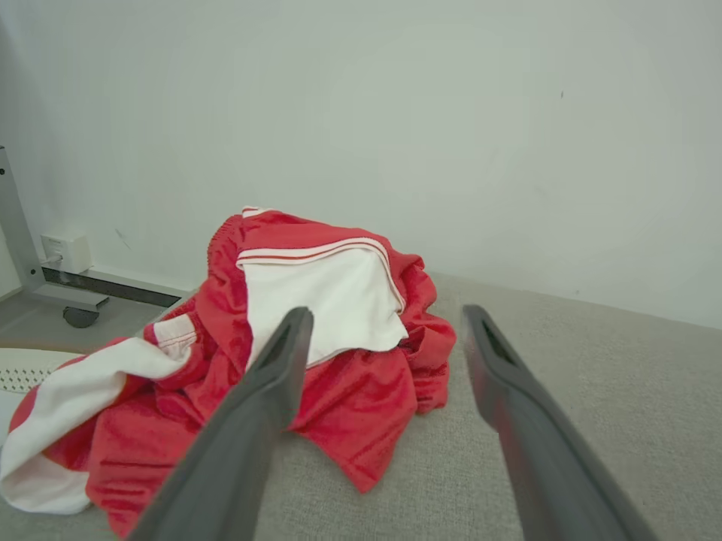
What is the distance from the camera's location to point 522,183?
0.60m

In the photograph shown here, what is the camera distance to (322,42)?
1.857ft

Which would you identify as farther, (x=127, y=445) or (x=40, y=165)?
(x=40, y=165)

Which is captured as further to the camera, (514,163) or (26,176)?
(26,176)

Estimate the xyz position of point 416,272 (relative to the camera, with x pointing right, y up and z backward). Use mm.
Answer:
(46, -2, -309)

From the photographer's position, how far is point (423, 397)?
0.784 feet

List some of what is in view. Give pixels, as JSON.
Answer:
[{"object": "garment", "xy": [319, 300]}]

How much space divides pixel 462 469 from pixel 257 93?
2.056ft

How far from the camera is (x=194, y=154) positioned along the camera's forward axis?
0.69 metres

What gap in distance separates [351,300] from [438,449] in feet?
0.35

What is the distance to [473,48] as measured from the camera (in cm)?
53.3

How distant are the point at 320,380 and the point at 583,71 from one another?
1.919ft

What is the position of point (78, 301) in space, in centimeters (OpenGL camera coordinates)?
(-59.2, -6.6, -78.0)

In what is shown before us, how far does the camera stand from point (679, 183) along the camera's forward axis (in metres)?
0.55

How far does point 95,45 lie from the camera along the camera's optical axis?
0.62m

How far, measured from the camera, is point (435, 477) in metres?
0.21

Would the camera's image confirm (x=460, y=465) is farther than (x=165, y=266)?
No

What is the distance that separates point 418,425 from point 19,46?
0.94 meters
